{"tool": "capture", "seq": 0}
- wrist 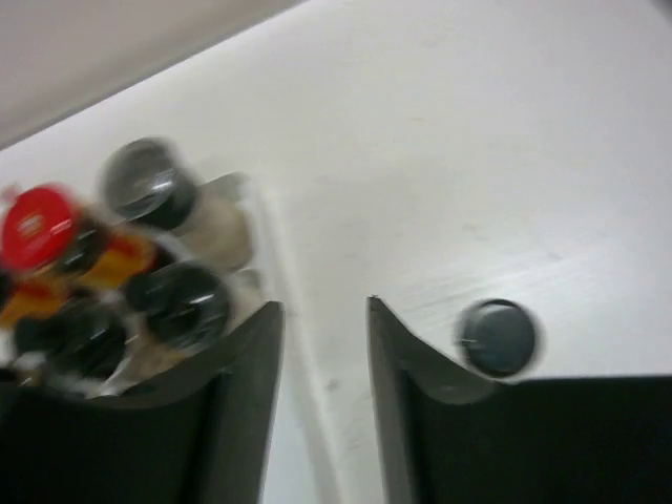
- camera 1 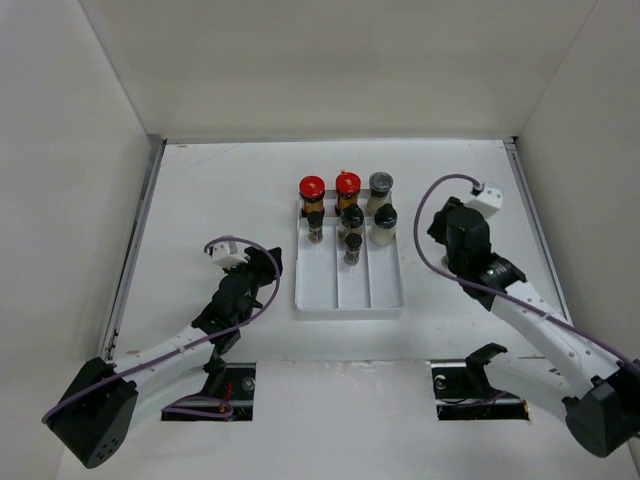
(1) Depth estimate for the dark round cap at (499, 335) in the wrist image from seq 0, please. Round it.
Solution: 21 centimetres
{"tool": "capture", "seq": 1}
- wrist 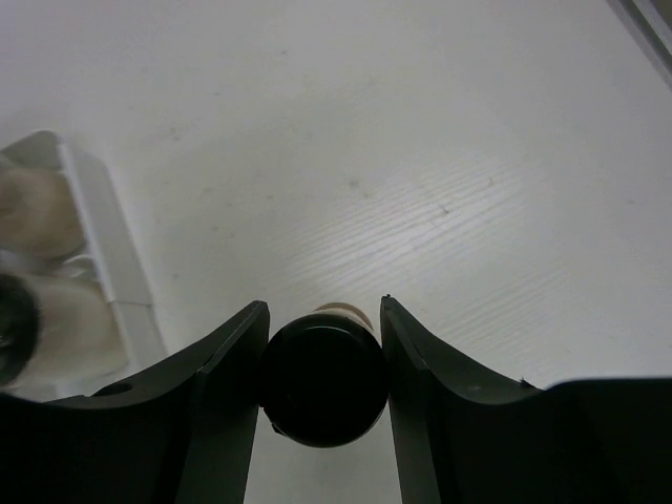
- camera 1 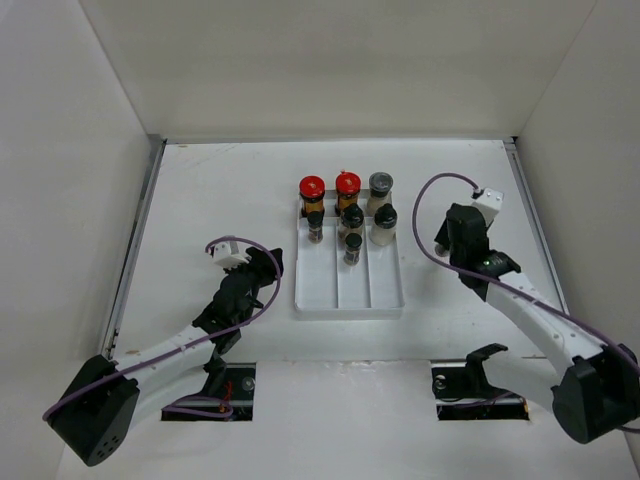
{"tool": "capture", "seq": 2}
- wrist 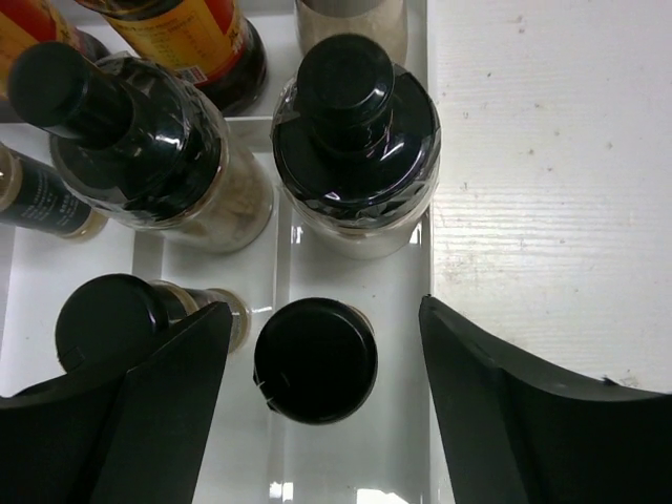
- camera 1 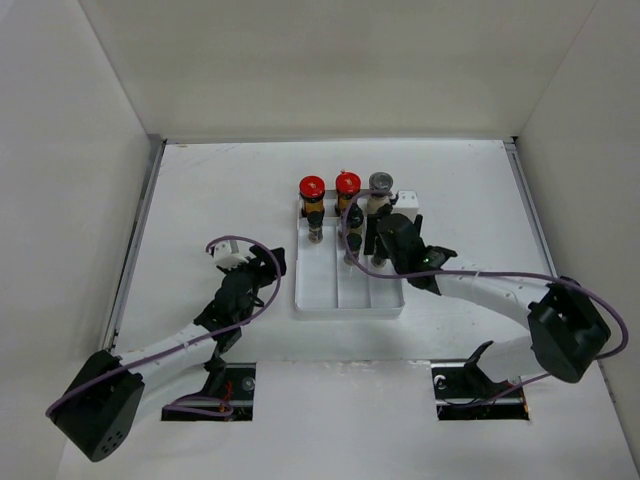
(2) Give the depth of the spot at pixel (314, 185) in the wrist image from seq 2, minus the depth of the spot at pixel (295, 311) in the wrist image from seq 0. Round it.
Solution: -22 centimetres
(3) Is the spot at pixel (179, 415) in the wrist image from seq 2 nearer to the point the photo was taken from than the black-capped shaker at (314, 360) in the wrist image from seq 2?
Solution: yes
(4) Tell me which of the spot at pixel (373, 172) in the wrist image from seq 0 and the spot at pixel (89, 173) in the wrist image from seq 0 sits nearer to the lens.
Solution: the spot at pixel (373, 172) in the wrist image from seq 0
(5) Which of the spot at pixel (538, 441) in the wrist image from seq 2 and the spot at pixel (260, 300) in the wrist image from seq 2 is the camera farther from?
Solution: the spot at pixel (260, 300) in the wrist image from seq 2
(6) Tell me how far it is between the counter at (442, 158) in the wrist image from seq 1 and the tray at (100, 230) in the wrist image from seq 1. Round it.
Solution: 24 centimetres
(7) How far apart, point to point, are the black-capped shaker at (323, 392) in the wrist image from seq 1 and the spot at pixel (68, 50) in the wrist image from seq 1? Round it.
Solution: 37 centimetres
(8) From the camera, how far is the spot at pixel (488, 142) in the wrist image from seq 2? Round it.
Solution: 25 centimetres
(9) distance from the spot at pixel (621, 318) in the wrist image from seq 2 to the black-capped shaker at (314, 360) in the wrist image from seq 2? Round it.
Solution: 19 centimetres
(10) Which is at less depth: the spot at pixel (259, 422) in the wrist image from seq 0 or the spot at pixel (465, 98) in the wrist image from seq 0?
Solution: the spot at pixel (259, 422) in the wrist image from seq 0
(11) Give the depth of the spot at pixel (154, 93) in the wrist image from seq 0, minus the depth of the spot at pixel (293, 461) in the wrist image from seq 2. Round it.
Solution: 27 centimetres
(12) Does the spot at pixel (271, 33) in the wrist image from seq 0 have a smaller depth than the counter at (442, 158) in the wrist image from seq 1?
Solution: no
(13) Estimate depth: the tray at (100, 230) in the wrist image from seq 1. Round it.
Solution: 27 centimetres
